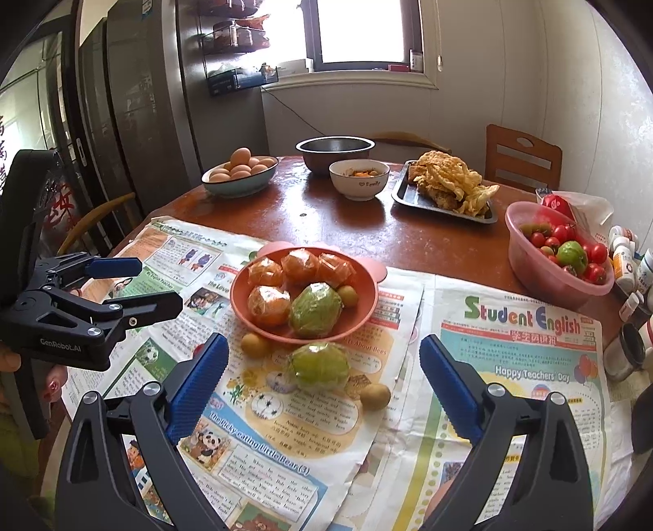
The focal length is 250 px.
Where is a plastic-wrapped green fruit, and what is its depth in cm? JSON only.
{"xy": [316, 310], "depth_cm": 21.8}
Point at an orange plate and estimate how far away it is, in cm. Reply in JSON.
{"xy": [366, 297], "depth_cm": 25.5}
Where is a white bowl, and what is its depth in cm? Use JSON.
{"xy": [357, 188], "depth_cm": 42.5}
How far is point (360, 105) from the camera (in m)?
1.052
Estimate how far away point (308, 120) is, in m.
1.163
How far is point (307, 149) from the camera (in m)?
0.604
